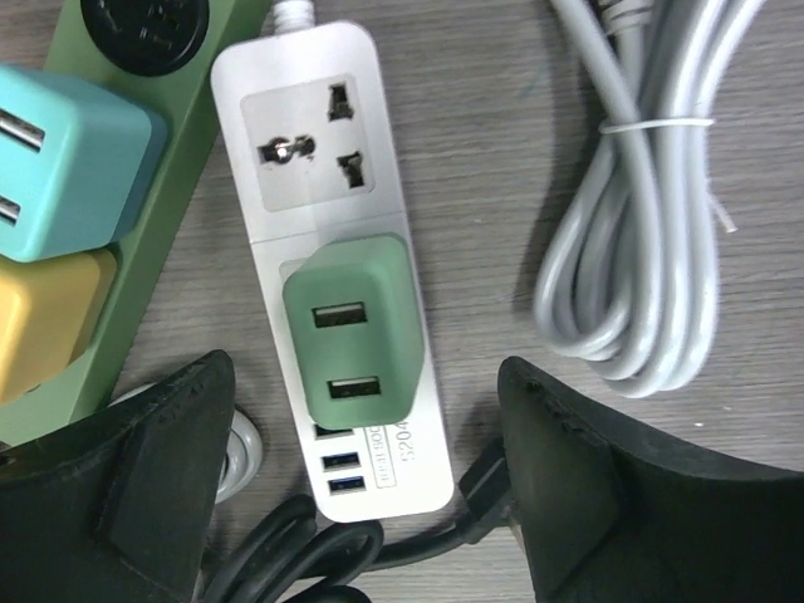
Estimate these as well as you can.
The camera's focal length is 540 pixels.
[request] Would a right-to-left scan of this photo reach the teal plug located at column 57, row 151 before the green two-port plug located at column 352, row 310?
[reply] no
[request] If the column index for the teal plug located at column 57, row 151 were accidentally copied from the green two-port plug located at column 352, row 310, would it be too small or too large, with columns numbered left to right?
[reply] too large
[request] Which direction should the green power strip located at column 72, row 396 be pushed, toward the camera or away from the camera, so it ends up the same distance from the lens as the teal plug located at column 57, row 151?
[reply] toward the camera
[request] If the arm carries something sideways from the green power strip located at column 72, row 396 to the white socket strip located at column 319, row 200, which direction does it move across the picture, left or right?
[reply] right
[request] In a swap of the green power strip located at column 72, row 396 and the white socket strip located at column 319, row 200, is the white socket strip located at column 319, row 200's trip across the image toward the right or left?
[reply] left
